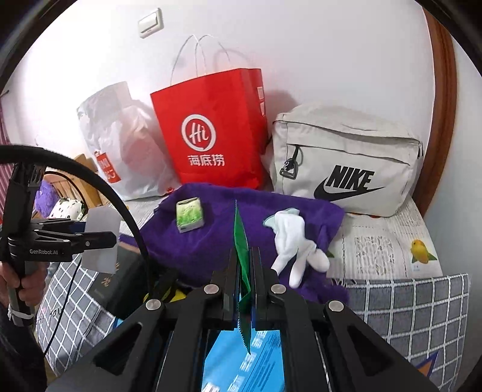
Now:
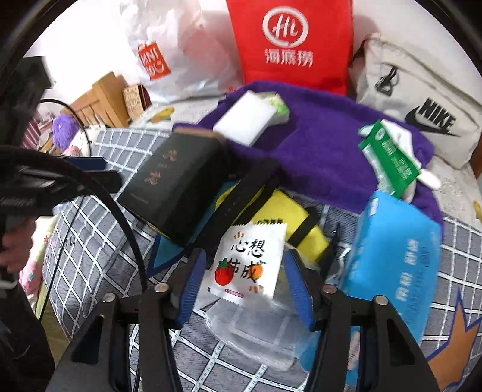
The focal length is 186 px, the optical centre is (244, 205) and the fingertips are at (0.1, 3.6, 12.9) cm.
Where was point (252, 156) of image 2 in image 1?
[166, 265]
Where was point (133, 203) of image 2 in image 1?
[95, 296]
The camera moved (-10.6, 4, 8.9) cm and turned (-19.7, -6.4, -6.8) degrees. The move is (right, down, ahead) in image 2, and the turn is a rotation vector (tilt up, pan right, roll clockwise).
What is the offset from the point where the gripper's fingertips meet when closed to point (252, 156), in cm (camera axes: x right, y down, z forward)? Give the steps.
Same point in image 1: (166, 265)
Lens distortion: too large to triangulate
Estimated depth ≈ 19.9 cm
Right of the camera ≈ 0.9 cm
Down from the camera ≈ -5.4 cm
Offset = (right, down, depth) - fingertips = (0.9, -5.4, 19.9) - (0.1, 3.6, 12.9) = (0.8, -9.0, 7.0) cm
Between the fingers? no
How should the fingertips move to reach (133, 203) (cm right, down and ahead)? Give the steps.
Same point in image 1: (95, 296)
Lens distortion: too large to triangulate
Estimated depth ≈ 15.8 cm
Right of the camera ≈ -10.9 cm
Down from the camera ≈ -0.1 cm
Offset = (right, down, depth) - fingertips = (-10.9, -0.1, 15.8) - (0.1, 3.6, 12.9) = (-11.0, -3.7, 2.9) cm
Between the fingers? no
